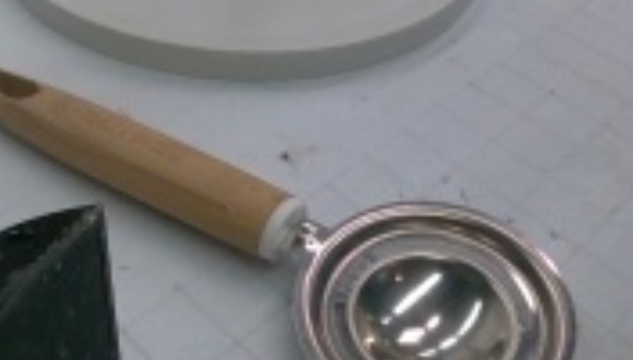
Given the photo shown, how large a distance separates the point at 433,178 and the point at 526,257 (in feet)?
0.16

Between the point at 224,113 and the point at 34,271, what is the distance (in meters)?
0.19

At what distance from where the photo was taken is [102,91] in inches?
10.75

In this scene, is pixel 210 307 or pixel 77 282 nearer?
pixel 77 282

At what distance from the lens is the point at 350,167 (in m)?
0.26

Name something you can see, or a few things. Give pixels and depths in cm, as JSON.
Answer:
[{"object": "spoon", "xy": [433, 315], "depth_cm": 20.3}]

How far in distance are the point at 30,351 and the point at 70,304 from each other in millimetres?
10

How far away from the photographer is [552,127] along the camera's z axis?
0.910 ft

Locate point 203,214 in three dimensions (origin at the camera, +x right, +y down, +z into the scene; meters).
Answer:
(-0.031, 0.010, 0.219)

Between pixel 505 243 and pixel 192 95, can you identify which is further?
pixel 192 95

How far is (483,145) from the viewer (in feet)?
0.88

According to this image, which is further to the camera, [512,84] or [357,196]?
[512,84]

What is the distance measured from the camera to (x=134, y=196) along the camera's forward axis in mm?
230

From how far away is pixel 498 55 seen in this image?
1.000ft

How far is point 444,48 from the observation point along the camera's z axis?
306 mm

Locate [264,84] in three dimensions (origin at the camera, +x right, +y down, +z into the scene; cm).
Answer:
(-1.8, -3.4, 28.2)

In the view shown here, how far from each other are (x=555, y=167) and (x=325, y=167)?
0.08 meters

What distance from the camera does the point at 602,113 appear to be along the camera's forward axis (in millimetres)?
285
